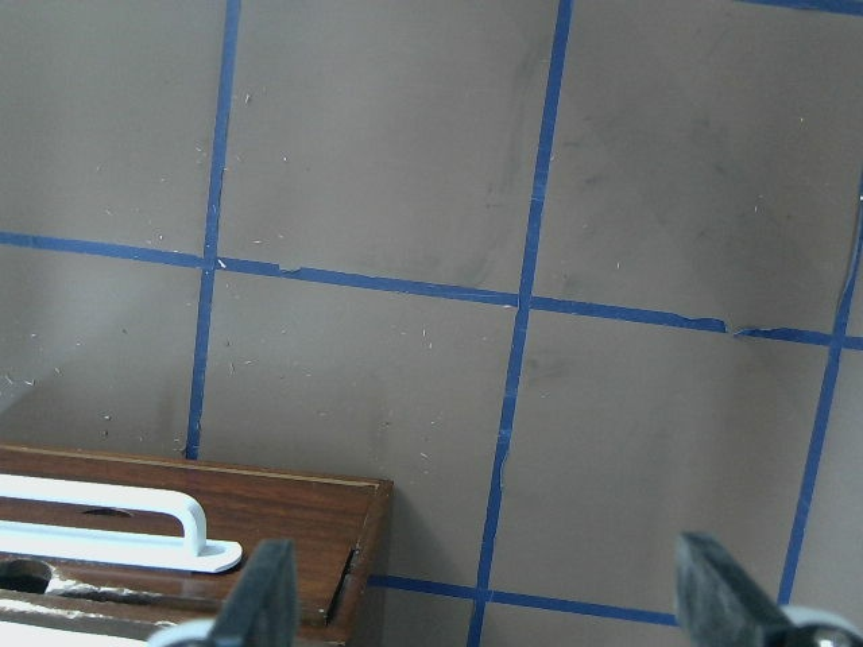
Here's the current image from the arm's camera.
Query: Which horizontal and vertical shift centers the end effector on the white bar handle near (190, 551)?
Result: Left 15.7 cm, down 9.6 cm
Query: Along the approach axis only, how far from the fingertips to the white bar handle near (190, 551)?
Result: 19.6 cm
